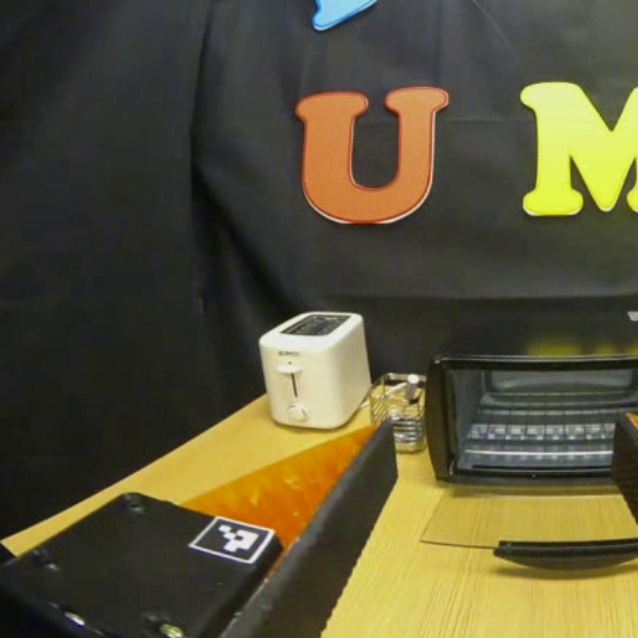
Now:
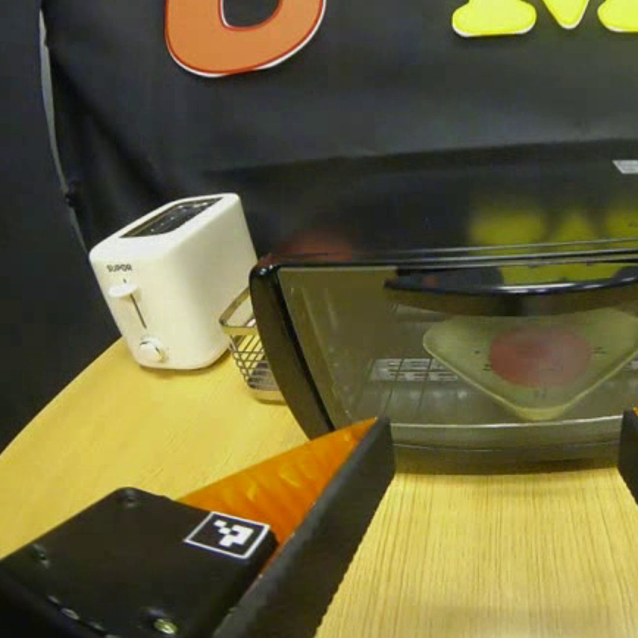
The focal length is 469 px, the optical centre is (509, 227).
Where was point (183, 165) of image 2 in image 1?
[309, 286]
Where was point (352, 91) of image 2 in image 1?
[449, 248]
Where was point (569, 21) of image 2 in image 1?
[606, 205]
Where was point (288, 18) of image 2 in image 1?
[403, 186]
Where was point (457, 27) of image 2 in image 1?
[527, 208]
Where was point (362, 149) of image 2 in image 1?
[453, 290]
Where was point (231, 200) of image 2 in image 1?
[357, 318]
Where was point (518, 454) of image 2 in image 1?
[560, 480]
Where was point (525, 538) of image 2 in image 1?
[561, 527]
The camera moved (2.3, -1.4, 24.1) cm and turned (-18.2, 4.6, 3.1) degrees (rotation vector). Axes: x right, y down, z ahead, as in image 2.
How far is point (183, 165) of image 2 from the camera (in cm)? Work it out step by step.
In image 1: (309, 286)
Lens distortion: too large to triangulate
Depth ≈ 55.6 cm
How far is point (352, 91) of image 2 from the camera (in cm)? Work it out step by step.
In image 1: (449, 248)
Lens distortion: too large to triangulate
Depth ≈ 55.0 cm
